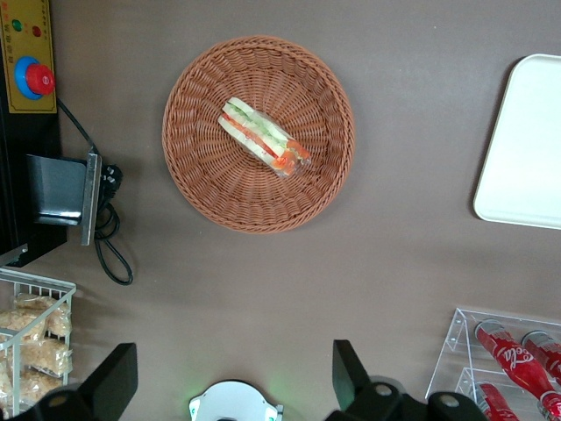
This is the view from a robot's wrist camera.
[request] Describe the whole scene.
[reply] A round woven basket holding a wrapped sandwich lies on a grey surface, with a white tray to its right. A white basket of wrapped food is at the lower left, and a clear container of red bottles is at the lower right. Black gripper fingers and a white rounded device show at the bottom, and a black and yellow box with a red button is at the upper left.
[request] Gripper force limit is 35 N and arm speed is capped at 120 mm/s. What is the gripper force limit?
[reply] 35 N
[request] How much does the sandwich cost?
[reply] I can't tell its price from the photo.
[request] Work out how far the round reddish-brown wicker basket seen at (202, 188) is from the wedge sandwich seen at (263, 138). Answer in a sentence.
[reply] The distance separating the round reddish-brown wicker basket seen at (202, 188) and the wedge sandwich seen at (263, 138) is roughly 14.5 cm.
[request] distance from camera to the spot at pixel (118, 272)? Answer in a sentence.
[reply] The spot at pixel (118, 272) is at a depth of 62.9 cm.
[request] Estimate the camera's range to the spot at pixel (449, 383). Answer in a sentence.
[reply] Along the camera's viewing axis, the spot at pixel (449, 383) is 67.2 cm out.
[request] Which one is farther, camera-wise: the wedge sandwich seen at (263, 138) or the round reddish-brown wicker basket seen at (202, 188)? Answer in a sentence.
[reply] Of the wedge sandwich seen at (263, 138) and the round reddish-brown wicker basket seen at (202, 188), the one farther from the camera is the round reddish-brown wicker basket.
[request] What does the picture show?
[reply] A wrapped sandwich sits in a round wicker basket on a grey surface, with containers of packaged food and red bottles near the edges.
